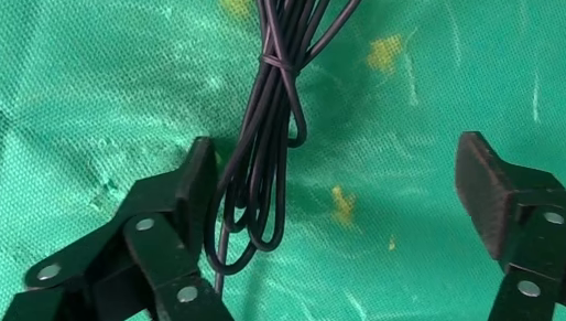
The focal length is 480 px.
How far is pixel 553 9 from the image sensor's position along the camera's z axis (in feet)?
0.580

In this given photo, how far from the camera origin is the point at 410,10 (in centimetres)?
16.5

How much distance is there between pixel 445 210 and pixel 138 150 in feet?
0.390

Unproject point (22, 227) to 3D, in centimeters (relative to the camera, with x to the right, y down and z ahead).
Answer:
(-8.3, 2.1, 15.9)

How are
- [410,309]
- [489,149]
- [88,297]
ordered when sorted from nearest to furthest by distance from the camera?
1. [88,297]
2. [489,149]
3. [410,309]

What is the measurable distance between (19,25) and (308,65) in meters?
0.089

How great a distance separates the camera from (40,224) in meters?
0.159

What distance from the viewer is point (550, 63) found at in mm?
183

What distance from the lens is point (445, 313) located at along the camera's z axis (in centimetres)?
20.5

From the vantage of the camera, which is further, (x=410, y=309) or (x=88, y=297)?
(x=410, y=309)

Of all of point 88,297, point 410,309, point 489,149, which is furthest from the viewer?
point 410,309

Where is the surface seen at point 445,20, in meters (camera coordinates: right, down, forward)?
(0.059, -0.051, 0.169)

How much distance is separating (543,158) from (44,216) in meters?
0.189

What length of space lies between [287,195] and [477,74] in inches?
3.35

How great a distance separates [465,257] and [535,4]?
10.5 cm

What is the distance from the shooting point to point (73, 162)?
156 mm

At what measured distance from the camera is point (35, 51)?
0.145 meters

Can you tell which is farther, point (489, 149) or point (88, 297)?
point (489, 149)

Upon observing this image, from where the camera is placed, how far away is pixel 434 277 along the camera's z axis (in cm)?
19.9

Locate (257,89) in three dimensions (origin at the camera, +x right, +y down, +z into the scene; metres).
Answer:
(-0.008, -0.022, 0.146)

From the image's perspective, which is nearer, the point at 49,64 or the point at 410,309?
the point at 49,64

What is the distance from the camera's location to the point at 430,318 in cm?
20.4
